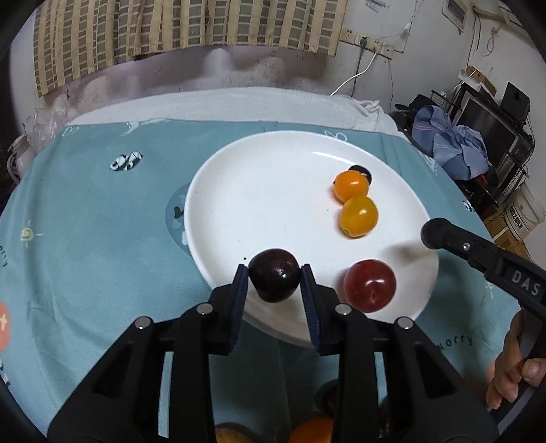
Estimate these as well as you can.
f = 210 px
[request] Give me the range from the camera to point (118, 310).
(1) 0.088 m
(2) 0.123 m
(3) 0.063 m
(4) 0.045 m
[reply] (2)
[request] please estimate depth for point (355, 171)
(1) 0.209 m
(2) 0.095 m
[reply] (1)
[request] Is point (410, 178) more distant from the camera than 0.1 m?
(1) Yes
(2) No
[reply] (1)
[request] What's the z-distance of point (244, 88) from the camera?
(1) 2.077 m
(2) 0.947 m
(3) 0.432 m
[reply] (3)
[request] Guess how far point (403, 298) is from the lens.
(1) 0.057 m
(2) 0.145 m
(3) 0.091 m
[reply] (2)
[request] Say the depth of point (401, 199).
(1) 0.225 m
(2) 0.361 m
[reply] (1)
